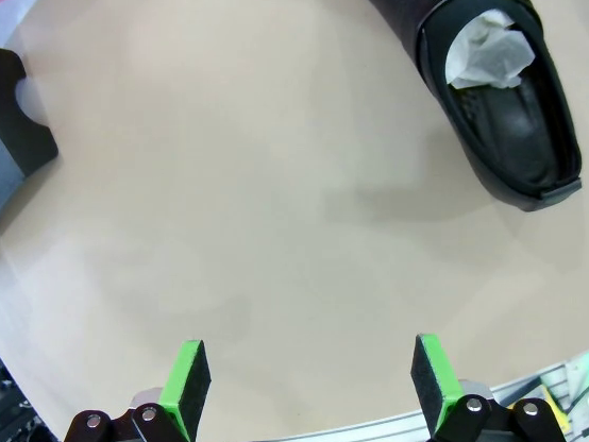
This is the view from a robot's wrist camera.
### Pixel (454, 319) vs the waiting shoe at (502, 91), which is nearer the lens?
Between pixel (454, 319) and the waiting shoe at (502, 91), the one that comes first in depth is the waiting shoe at (502, 91).

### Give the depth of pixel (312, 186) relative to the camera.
Relative to the camera, pixel (312, 186) sits at a depth of 30.3 centimetres.

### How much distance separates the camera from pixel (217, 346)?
The photo places pixel (217, 346) at a depth of 37.8 centimetres.

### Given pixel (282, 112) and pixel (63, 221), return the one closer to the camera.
In the depth comparison of pixel (282, 112) and pixel (63, 221), the closer one is pixel (282, 112).

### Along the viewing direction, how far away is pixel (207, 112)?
The z-distance from the camera to pixel (207, 112) is 31.1 centimetres.

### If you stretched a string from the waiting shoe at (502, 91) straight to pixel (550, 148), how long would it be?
Measured in 3D, the distance from the waiting shoe at (502, 91) to pixel (550, 148) is 4.7 centimetres.

